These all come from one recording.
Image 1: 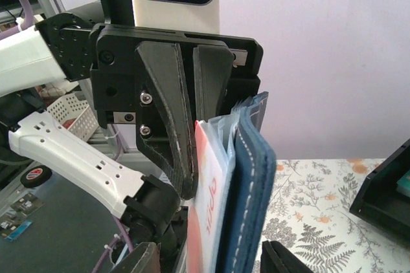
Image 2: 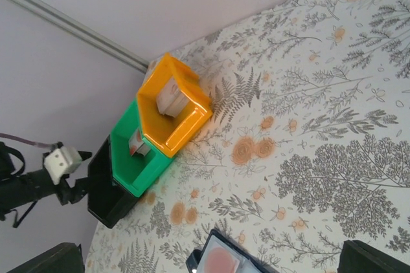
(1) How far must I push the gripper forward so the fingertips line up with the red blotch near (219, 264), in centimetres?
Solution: 20.6 cm.
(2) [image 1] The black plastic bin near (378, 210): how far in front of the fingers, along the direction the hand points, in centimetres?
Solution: 29.3 cm.
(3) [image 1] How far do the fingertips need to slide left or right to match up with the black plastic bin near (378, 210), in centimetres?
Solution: 25.9 cm right.
